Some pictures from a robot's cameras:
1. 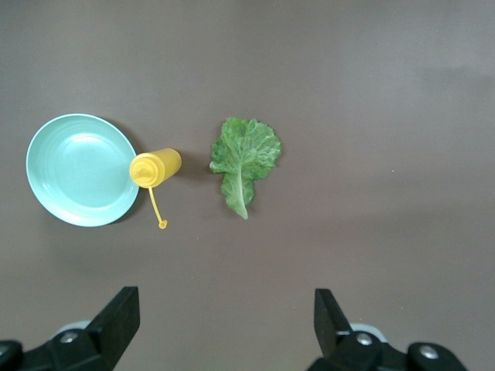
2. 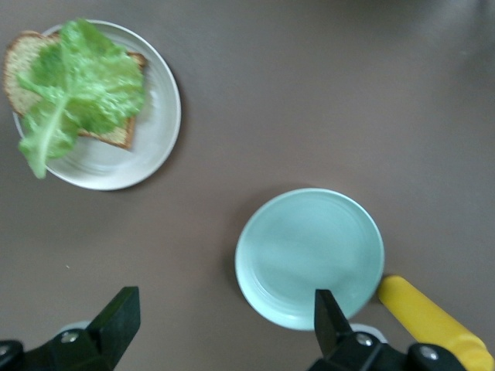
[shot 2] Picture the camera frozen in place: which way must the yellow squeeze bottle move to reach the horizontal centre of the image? left
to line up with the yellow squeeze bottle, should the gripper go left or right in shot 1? left
